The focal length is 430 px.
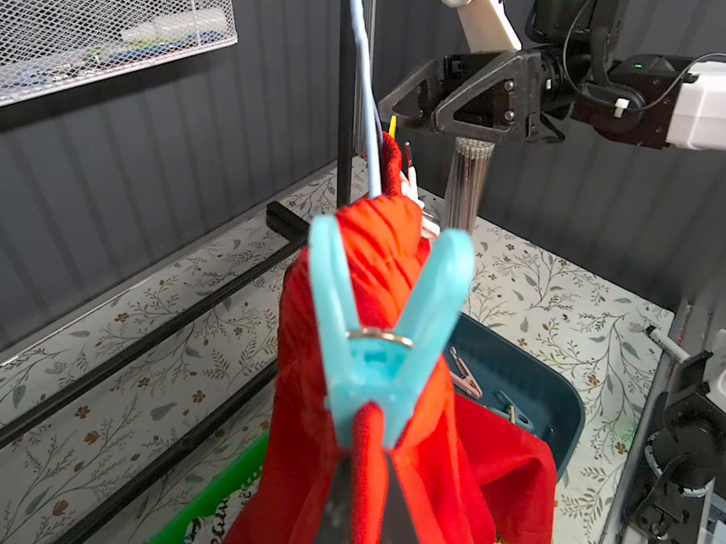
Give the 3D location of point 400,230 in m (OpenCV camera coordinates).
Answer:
(0.012, -0.013, 0.135)

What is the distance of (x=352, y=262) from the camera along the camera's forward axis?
120mm

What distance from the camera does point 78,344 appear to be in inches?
25.13

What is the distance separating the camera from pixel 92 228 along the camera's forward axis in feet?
2.167

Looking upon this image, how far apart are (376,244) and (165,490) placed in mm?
510

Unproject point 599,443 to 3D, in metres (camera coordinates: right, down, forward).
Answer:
(0.304, 0.202, 0.581)

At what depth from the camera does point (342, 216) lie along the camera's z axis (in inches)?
5.22

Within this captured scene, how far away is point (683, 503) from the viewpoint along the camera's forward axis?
0.523 meters

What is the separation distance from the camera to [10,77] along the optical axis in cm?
41.3

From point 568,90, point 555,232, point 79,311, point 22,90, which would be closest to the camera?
point 568,90

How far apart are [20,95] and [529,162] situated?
2.490 ft

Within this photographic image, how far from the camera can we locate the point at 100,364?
582mm

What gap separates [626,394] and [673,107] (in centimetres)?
42.3

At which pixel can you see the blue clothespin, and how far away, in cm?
(379,339), 8.8 cm

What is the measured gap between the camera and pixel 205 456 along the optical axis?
54.4cm

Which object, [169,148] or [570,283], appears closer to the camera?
[169,148]

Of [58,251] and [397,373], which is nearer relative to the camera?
[397,373]

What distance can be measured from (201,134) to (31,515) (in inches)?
20.76
